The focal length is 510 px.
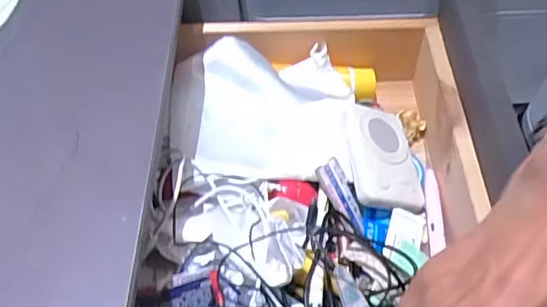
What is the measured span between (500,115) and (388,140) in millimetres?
457

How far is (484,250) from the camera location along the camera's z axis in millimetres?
227

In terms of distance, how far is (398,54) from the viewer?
1.655 ft

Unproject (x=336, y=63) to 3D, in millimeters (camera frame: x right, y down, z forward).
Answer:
(62, -90, 509)

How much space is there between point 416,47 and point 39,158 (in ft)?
1.158

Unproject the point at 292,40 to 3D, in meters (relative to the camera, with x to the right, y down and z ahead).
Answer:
(0.018, -0.109, 0.492)

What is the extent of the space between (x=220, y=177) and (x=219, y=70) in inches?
4.54

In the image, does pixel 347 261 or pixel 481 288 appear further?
pixel 347 261

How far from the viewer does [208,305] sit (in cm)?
34.0

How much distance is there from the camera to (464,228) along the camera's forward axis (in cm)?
39.2

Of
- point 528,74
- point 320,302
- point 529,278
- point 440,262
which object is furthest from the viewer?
point 528,74

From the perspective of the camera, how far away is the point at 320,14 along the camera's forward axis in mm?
709

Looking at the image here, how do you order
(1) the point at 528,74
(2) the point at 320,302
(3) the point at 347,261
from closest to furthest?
(2) the point at 320,302 < (3) the point at 347,261 < (1) the point at 528,74

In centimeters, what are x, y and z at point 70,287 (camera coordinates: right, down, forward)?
(-14.0, 9.2, 35.1)

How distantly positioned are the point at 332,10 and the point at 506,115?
0.342m

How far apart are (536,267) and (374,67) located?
33.6 centimetres

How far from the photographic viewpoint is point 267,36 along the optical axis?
0.488 m

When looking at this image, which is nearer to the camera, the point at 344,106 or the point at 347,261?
the point at 347,261

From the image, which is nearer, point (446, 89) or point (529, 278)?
point (529, 278)

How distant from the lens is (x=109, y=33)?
432 millimetres

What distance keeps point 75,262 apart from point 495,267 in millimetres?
275

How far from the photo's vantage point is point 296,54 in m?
0.505

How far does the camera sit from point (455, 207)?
41.0 cm
